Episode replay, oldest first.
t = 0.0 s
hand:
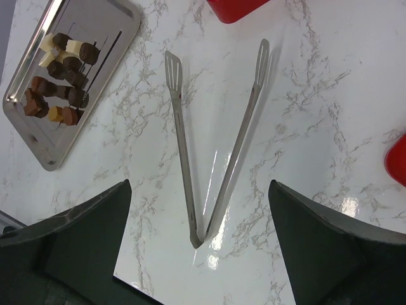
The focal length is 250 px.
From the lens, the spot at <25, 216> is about 51.9 centimetres away.
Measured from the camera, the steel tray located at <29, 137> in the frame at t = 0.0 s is 52.1 centimetres away.
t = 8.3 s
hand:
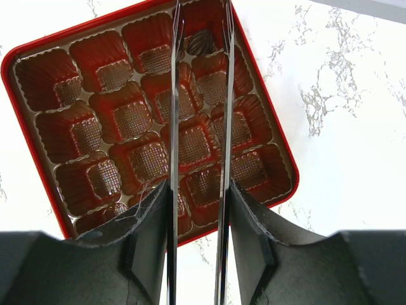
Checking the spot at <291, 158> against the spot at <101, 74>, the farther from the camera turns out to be the spot at <101, 74>.
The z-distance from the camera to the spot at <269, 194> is 21.2 centimetres.
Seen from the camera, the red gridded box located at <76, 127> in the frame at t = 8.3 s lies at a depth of 23.4 centimetres.
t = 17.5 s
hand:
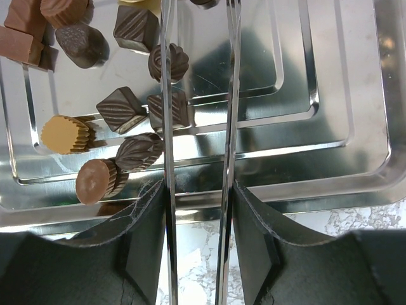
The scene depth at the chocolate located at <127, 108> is 17.4 centimetres.
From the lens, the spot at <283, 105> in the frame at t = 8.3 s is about 25.3 centimetres away.
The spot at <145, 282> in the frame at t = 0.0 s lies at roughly 37.9 centimetres from the camera.
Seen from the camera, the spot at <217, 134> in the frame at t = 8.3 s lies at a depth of 20.6 centimetres.
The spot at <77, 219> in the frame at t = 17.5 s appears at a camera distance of 19.2 centimetres.
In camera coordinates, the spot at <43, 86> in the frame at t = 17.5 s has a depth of 19.8 centimetres.
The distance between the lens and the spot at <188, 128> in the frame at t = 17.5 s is 18.6 centimetres.
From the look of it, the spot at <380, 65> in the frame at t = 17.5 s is 16.8 centimetres from the camera.
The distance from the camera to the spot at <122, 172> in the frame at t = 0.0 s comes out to 41.3 centimetres.
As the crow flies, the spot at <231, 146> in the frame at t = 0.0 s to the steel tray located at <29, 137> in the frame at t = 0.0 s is 44.9 centimetres.
